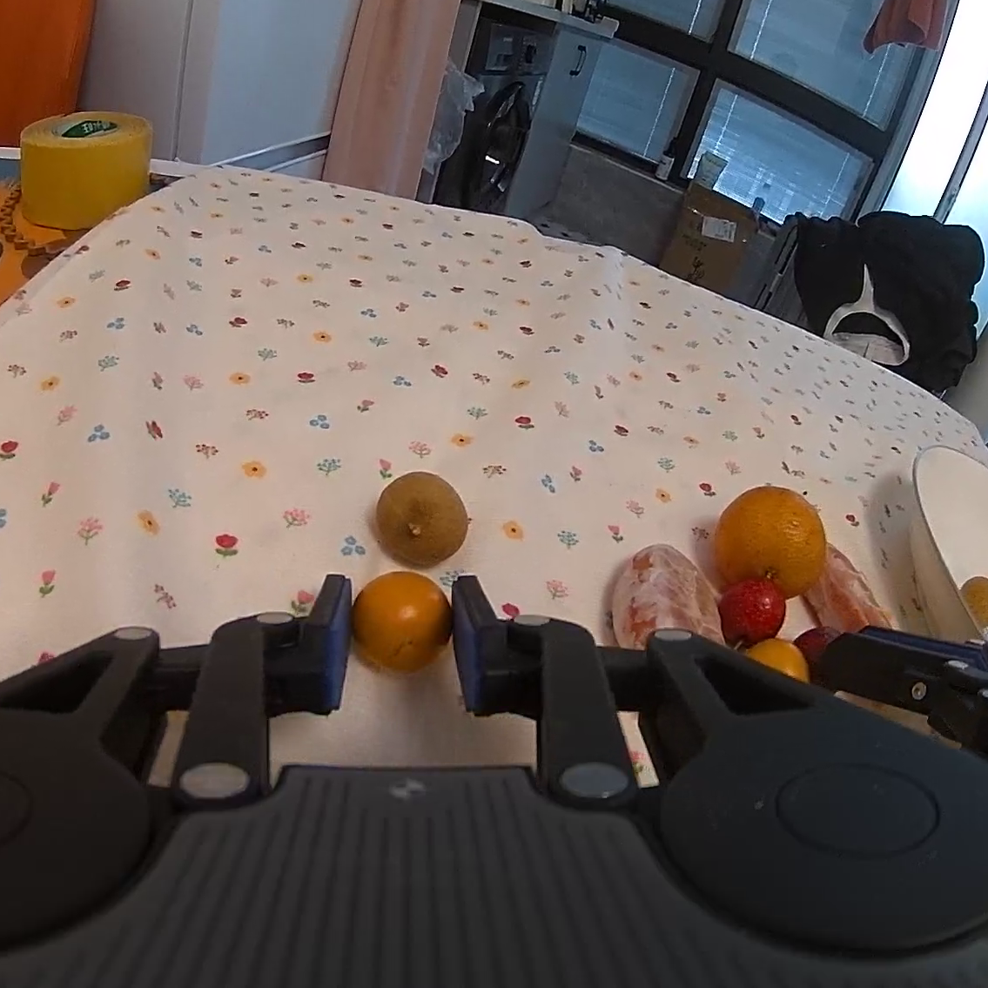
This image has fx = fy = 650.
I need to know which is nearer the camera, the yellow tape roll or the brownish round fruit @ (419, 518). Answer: brownish round fruit
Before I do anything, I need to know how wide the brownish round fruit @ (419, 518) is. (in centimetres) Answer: 2.8
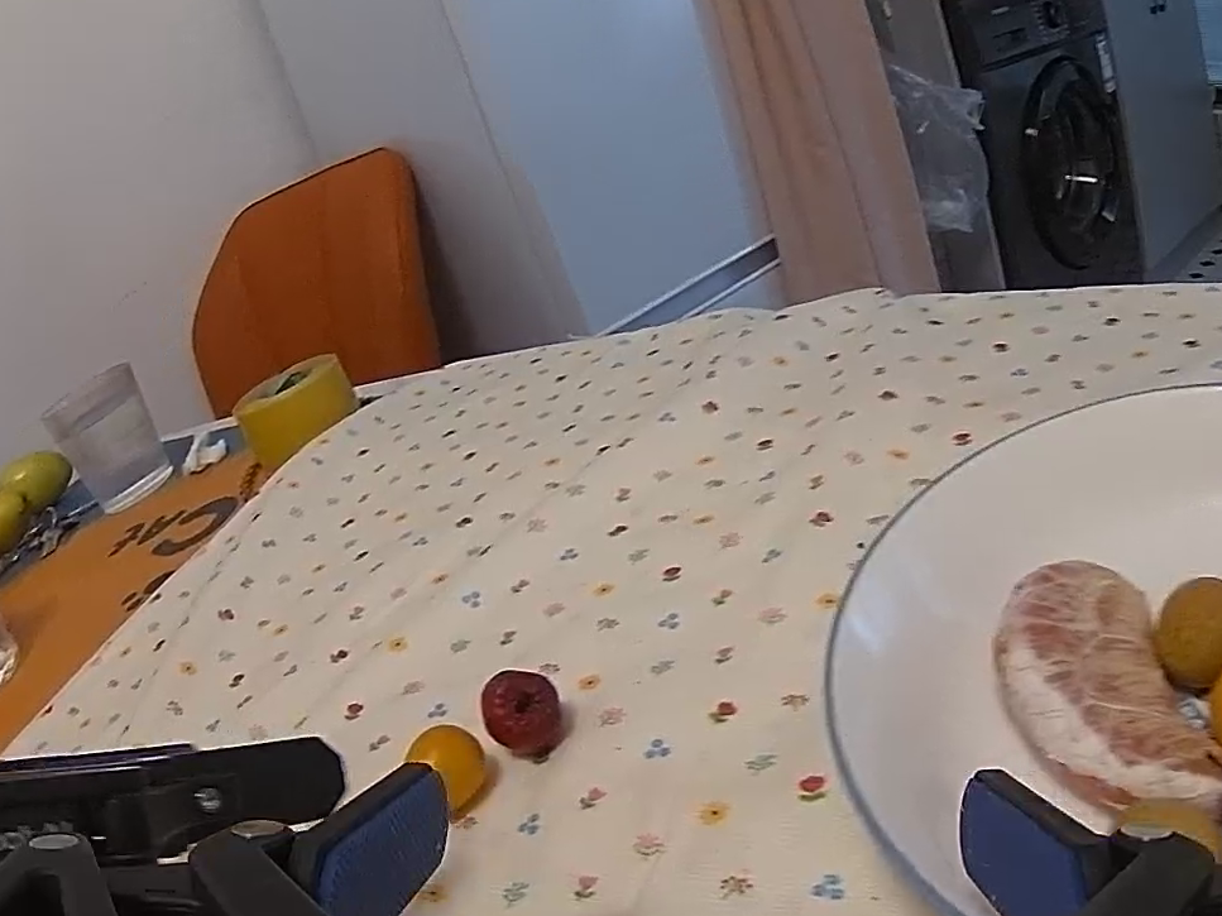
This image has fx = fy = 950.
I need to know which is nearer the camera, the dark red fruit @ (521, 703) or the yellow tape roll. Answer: dark red fruit
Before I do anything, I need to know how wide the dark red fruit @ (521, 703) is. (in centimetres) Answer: 2.4
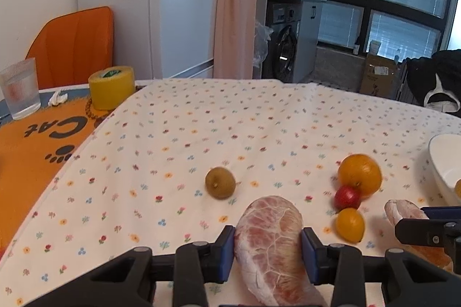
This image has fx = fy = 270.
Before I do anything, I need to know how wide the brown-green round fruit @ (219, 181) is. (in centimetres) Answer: 2.6
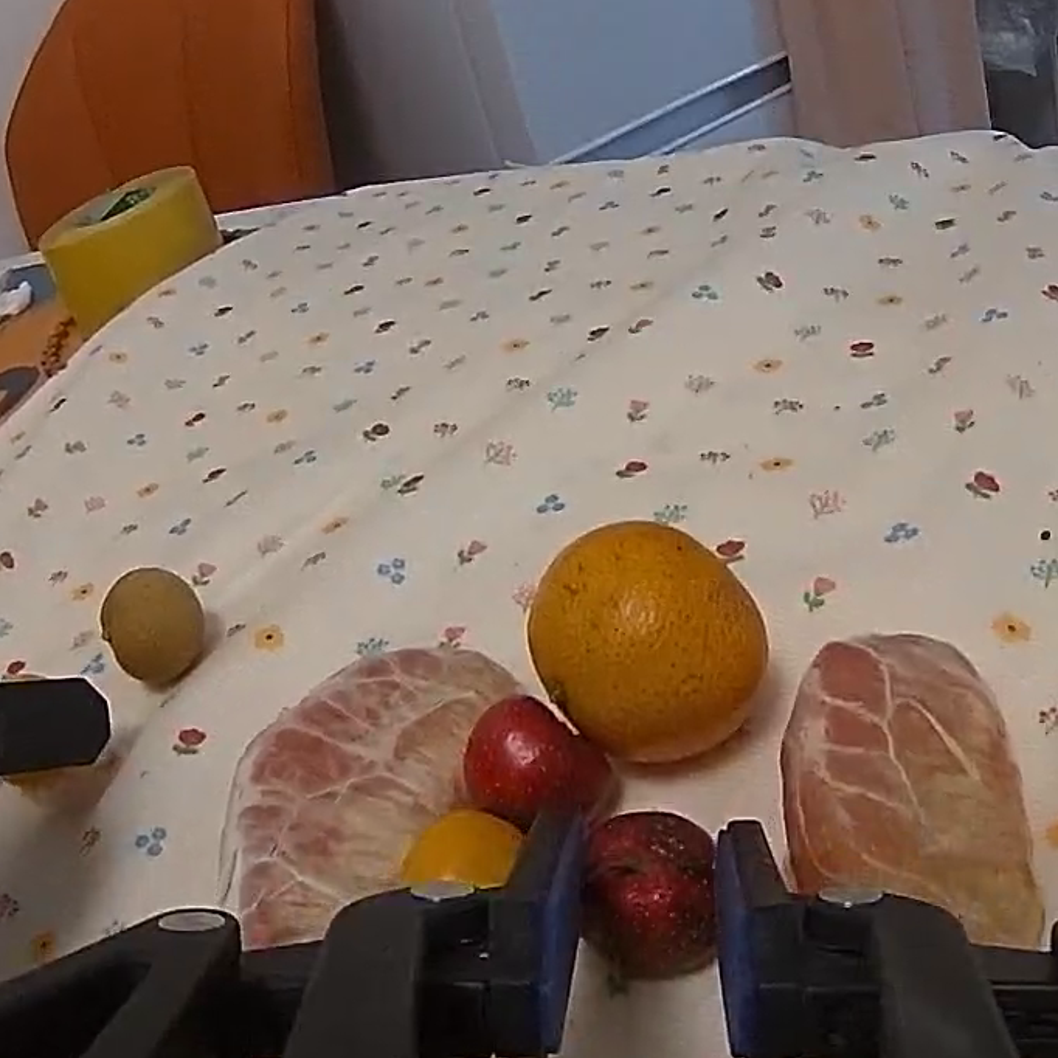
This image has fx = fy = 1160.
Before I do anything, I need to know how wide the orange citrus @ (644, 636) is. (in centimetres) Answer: 4.3
